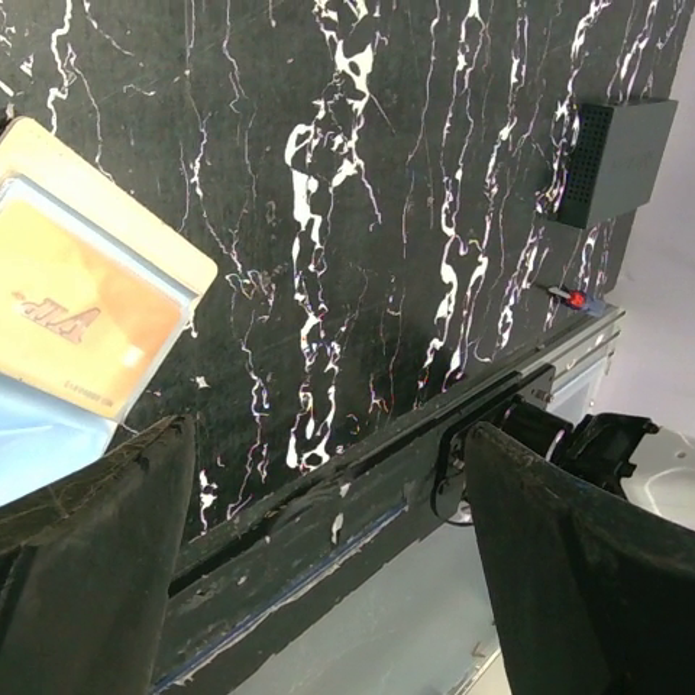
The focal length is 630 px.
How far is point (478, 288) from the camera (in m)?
0.49
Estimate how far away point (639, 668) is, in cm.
6.5
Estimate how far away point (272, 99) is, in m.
0.28
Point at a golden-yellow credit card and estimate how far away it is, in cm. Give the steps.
Pixel: (47, 312)
Endpoints: (16, 377), (99, 250)
Size in pixels = sqrt((99 - 16)^2 + (377 - 250)^2) = 152 px
True size: about 5.5 cm
Depth = focal length * true size / size in pixels = 630 * 5.5 / 152 = 22.8 cm
